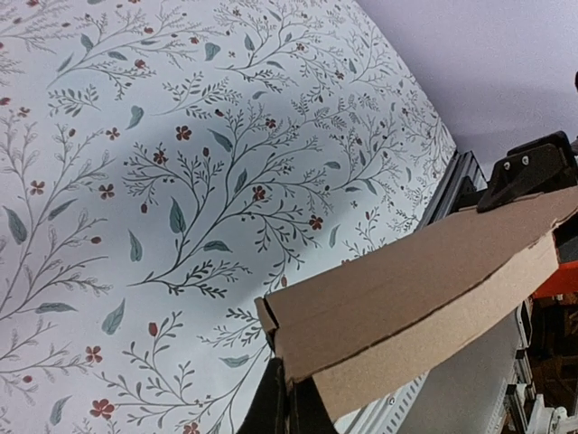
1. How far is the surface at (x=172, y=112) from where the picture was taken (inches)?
Depth: 11.0 inches.
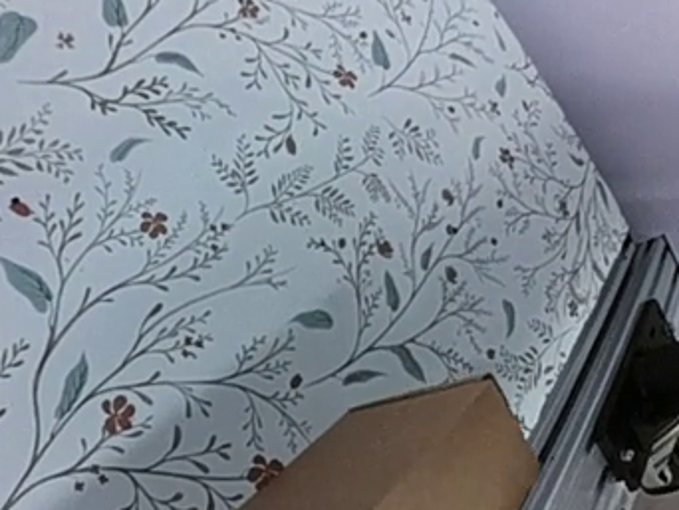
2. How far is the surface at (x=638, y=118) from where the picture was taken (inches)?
Depth: 24.9 inches.
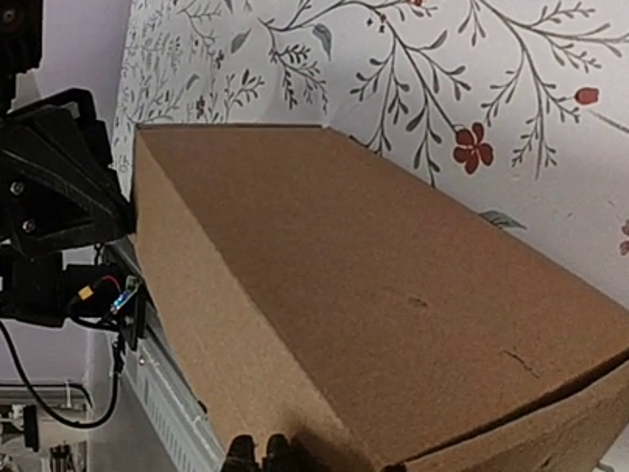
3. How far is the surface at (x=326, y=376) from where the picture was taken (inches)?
Depth: 3.6 inches.
